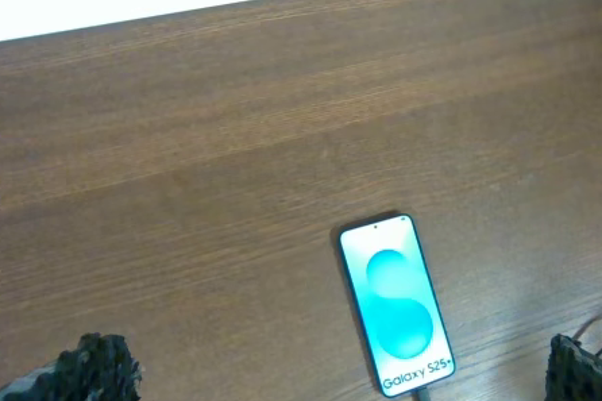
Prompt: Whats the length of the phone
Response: Approximately 15.8 centimetres

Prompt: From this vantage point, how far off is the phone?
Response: Approximately 41.6 centimetres

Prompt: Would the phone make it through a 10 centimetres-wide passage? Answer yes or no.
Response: Yes

